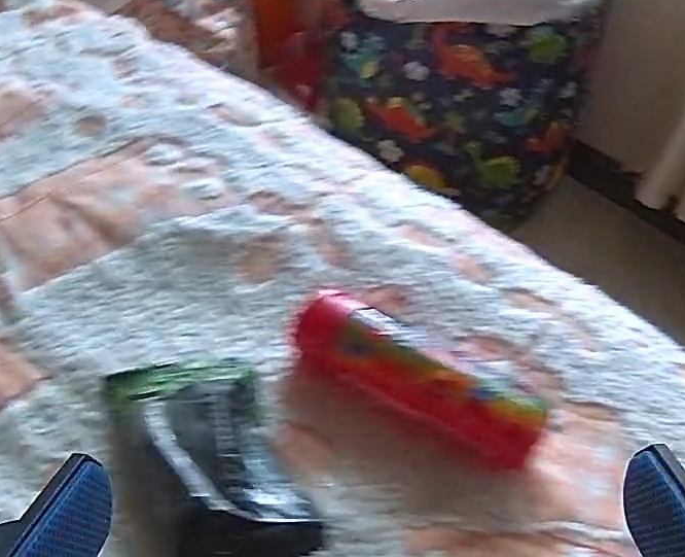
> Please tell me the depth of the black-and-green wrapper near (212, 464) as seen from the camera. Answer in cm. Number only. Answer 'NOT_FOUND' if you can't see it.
17.1
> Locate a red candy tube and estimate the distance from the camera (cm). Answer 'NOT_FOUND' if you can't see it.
(423, 392), 20.6 centimetres
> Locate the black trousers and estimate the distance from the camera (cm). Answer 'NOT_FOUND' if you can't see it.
NOT_FOUND
